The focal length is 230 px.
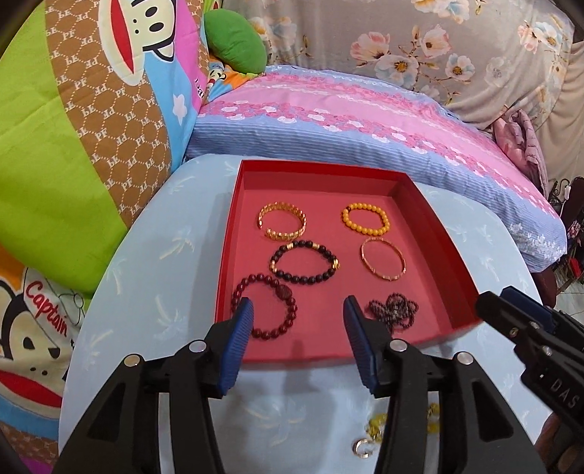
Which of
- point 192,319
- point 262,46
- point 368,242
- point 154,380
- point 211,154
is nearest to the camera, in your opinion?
point 154,380

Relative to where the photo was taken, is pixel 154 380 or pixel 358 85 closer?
pixel 154 380

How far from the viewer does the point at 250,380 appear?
161mm

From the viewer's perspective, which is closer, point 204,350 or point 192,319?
point 204,350

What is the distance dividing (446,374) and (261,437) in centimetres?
14.8

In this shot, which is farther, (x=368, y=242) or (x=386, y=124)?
(x=386, y=124)

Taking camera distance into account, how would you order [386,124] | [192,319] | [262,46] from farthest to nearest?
[262,46], [386,124], [192,319]

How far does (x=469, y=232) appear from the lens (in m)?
0.312

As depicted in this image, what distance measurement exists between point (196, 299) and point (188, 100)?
0.367 m

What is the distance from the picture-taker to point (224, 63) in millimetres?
629

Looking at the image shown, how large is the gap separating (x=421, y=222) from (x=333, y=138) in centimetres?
23.2

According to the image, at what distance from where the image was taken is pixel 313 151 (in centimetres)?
42.1

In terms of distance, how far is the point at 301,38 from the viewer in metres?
0.795

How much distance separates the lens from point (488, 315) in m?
0.101

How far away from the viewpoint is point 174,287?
8.23 inches

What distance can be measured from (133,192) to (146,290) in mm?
140

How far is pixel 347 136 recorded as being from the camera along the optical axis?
0.409 m

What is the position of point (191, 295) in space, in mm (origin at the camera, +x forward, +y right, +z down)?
(206, -97, 56)

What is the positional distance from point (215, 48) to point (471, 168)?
0.858 m

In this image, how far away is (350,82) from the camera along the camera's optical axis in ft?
2.713

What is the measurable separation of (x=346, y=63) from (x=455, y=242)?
1023mm

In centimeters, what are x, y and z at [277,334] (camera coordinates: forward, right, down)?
(18.7, -1.2, 8.3)

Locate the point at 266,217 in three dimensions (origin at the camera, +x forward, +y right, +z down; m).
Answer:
(0.285, -0.031, -0.024)
